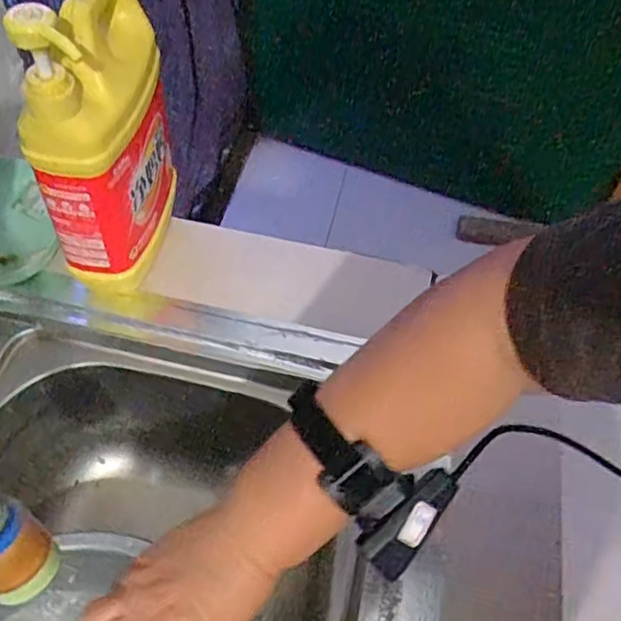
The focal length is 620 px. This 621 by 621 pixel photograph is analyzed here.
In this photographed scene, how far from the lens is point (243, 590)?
0.344 m

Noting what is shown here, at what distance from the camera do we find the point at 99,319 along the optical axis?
52.8 cm

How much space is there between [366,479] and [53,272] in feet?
1.165

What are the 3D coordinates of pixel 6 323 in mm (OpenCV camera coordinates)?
(-268, 12, 537)

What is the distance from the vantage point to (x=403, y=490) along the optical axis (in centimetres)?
36.4

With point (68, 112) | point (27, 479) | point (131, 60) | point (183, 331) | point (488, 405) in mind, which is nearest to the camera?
point (488, 405)

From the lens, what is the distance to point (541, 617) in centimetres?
40.5

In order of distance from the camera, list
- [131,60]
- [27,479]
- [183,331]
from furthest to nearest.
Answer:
[27,479], [183,331], [131,60]

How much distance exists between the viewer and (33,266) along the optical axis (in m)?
0.544

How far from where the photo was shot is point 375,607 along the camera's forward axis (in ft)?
1.329

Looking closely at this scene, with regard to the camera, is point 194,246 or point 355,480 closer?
point 355,480

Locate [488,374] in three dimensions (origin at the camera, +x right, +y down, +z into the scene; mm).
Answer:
(94, 34, 334)

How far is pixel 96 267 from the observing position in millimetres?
494

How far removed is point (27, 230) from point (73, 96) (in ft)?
0.753

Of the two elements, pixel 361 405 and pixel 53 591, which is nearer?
pixel 361 405

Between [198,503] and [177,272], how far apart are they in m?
0.243

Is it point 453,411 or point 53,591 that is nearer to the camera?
point 453,411

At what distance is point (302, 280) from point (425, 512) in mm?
294

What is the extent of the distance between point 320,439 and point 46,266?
1.087ft

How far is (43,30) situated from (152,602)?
1.045 feet

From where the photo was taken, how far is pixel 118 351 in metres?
0.530

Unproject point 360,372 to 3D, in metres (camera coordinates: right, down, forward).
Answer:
(0.028, 0.035, 0.350)

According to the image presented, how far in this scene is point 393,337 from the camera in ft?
1.152
